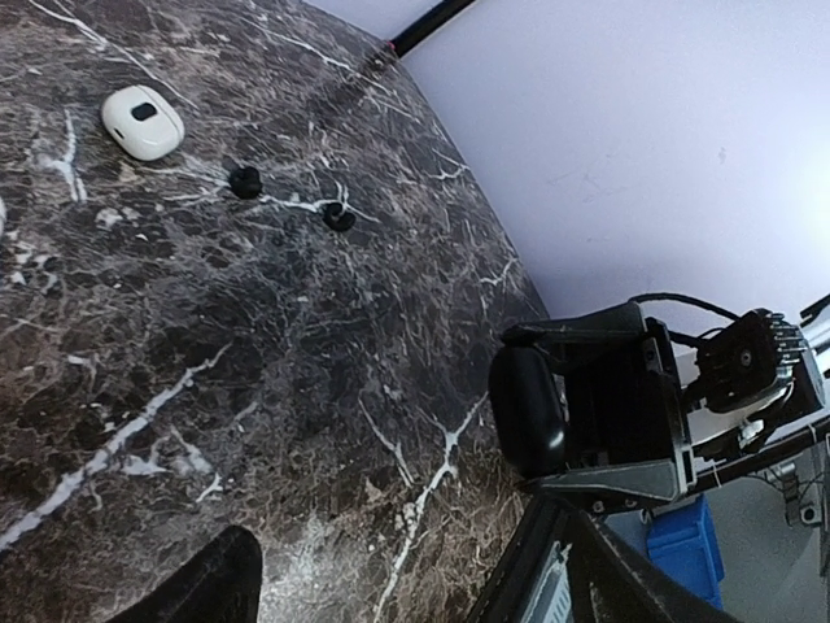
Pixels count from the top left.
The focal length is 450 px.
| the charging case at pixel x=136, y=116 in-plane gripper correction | left by 159 millimetres; up by 107 millimetres |
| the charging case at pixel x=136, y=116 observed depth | 209 millimetres |
